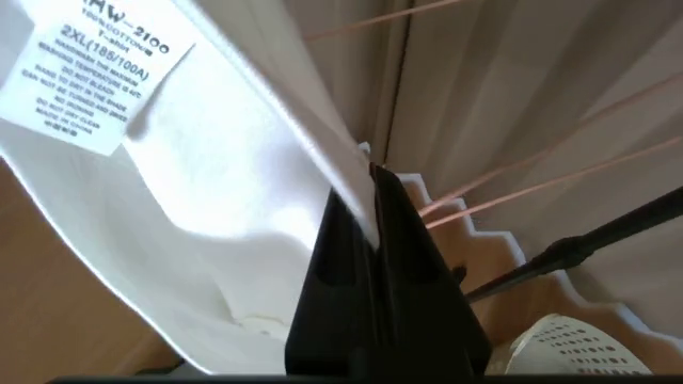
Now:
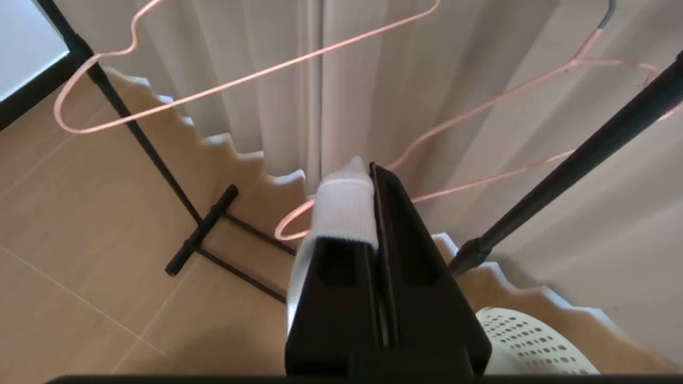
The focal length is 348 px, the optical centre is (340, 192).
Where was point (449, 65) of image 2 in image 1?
[554, 42]
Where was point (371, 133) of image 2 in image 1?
[448, 114]
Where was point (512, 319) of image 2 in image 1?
[578, 330]
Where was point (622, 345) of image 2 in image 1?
out of view
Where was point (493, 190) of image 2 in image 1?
[579, 189]
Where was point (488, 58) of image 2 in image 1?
[606, 35]
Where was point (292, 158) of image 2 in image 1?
[359, 133]
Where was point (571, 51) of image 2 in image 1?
out of view
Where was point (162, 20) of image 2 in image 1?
out of view
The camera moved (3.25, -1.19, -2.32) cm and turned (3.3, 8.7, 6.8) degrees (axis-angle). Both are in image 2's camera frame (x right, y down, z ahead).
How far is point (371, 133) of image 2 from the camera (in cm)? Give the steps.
Same point in image 1: (448, 114)
Lens distortion: small
Without the rotation = (448, 114) rotated by (-3.3, -8.7, -6.8) degrees = (383, 128)
Shift in x = 383 − 371 = 12 px
Pixels from centre = 383 − 340 = 43 px
Depth = (focal length × move right − pixels from centre × move ahead) / shift = (348 × 3.25 − 43 × (-2.32)) / 12 = (1131 − (-99.76)) / 12 = 1230.76 / 12 = 102.6 cm
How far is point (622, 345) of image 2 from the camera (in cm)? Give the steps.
Same point in image 1: out of view, so can't triangulate
Depth by eye ≈ 121.4 cm
